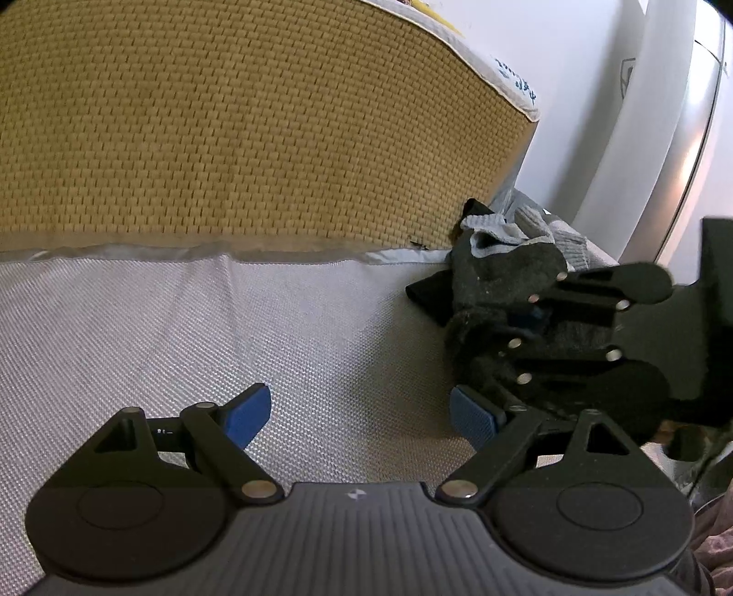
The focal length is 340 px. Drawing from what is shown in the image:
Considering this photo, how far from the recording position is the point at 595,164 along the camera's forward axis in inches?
39.86

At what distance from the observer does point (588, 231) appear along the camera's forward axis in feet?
3.362

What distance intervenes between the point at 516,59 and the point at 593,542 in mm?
1066

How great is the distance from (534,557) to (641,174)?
4.116ft

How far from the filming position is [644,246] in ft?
2.859

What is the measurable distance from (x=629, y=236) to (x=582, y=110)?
50.5 cm

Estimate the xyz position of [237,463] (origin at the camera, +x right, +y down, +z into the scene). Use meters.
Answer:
(-0.035, 0.038, 0.074)

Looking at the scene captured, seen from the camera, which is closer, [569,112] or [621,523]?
[621,523]

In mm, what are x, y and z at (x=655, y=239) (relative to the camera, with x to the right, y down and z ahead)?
(929, -230, 843)

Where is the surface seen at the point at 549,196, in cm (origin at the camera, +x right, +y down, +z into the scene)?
(65.5, -42.2, 113.6)

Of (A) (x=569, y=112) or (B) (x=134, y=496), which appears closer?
(B) (x=134, y=496)

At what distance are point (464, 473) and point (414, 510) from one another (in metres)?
0.017

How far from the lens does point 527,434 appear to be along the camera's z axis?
85 millimetres

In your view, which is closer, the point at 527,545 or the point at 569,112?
the point at 527,545

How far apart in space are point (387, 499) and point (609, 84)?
1576 millimetres

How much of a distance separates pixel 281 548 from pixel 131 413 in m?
0.074

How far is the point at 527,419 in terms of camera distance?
0.307 ft

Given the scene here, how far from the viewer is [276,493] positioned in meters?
0.064

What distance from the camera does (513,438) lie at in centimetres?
8.5

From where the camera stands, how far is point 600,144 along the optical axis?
3.216ft

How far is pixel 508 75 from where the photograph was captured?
0.566m
